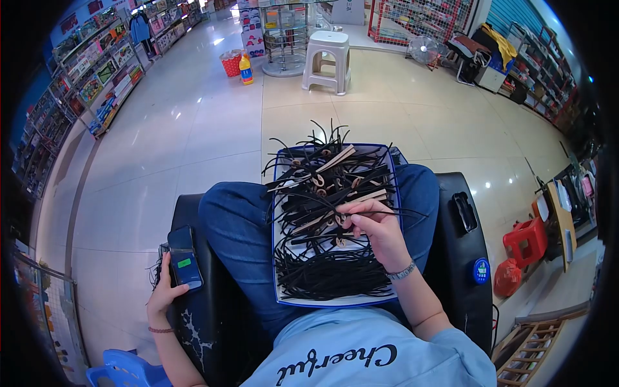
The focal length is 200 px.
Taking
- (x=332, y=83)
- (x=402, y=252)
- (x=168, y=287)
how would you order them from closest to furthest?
(x=402, y=252)
(x=168, y=287)
(x=332, y=83)

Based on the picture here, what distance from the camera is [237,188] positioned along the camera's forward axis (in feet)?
1.345

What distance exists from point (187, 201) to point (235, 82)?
1780 millimetres

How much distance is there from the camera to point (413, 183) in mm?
413

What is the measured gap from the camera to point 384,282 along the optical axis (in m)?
0.406

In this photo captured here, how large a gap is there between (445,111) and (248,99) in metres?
1.938

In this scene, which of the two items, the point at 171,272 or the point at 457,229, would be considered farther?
the point at 457,229

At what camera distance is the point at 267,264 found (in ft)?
1.303

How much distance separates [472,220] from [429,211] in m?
0.162

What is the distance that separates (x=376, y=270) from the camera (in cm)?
41.2

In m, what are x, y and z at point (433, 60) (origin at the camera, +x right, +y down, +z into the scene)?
(1.609, -1.750, 1.740)

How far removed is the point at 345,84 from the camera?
1.390 m

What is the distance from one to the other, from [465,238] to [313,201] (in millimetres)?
416

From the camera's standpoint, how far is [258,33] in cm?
159.7

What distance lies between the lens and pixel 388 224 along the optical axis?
0.288 meters

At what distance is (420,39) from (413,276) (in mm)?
2730

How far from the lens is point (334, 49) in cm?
111.5

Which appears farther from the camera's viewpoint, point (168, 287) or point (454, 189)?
point (454, 189)

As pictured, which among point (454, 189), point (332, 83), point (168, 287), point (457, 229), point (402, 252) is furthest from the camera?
point (332, 83)

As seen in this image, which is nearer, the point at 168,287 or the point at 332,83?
the point at 168,287

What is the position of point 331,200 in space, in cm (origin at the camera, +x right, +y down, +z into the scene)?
(4.6, 1.1, 40.5)

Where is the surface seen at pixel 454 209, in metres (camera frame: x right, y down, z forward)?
(0.389, 0.037, 0.425)

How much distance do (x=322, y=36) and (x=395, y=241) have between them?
1527 mm
